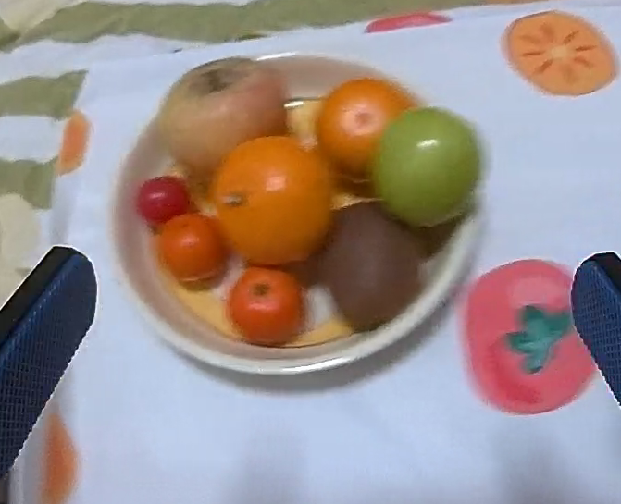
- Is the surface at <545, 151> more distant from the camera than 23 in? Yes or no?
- No.
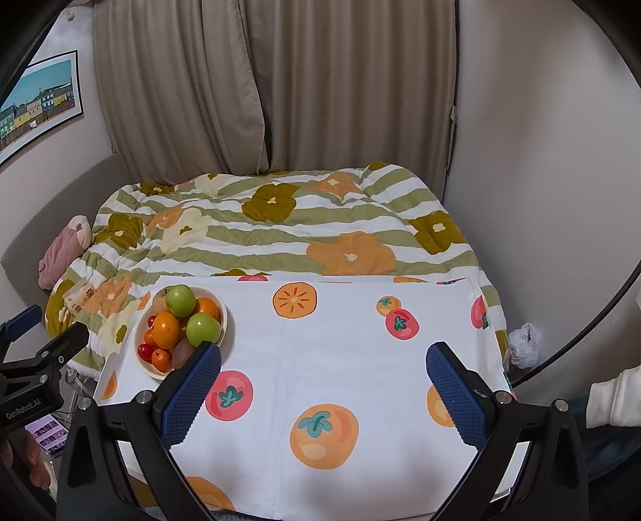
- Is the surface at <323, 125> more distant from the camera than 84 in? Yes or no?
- No.
